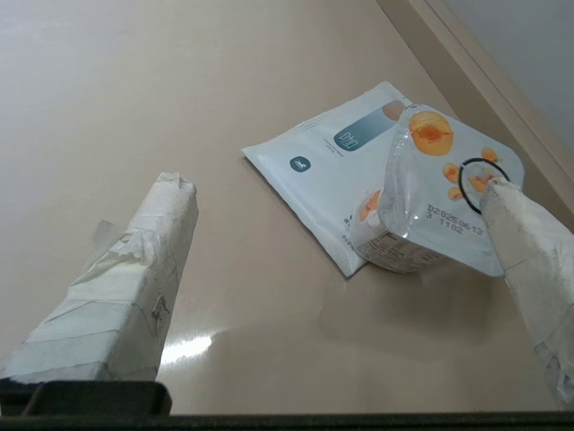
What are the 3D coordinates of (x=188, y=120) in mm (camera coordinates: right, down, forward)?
(-65, -63, 260)

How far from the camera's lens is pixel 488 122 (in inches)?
9.96

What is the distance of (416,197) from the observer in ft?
0.51

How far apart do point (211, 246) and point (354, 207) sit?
82 mm

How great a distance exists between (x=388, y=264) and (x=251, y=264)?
0.07 meters

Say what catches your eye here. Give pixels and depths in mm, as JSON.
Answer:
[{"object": "counter", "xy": [103, 119], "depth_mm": 254}]

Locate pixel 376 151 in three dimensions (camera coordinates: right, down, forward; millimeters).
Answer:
(58, -41, 248)

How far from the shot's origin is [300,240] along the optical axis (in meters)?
0.21

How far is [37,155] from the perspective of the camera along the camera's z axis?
23.4 cm

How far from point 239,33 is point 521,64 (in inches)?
8.41

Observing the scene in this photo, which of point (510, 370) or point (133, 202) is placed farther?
point (133, 202)

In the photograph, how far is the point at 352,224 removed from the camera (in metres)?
0.21

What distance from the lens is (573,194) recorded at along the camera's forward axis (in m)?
0.21

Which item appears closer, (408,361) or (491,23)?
(408,361)

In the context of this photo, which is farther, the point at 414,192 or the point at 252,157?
the point at 252,157

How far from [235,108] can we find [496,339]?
0.693ft

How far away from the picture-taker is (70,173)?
22.8 centimetres

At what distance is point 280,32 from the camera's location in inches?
12.83
